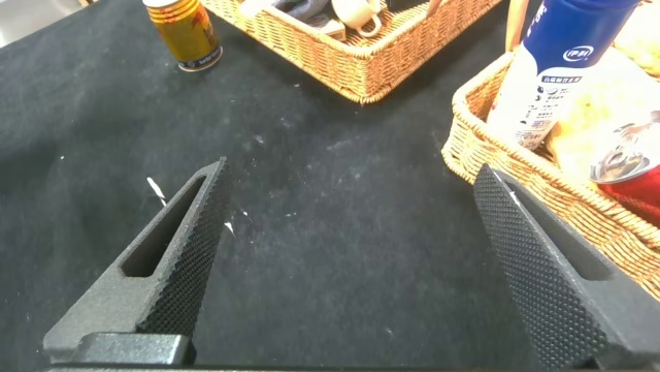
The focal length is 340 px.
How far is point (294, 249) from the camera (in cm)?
29.4
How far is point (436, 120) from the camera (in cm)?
35.0
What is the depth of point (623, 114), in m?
0.249
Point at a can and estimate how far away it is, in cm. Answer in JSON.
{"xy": [575, 26], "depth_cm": 19.4}
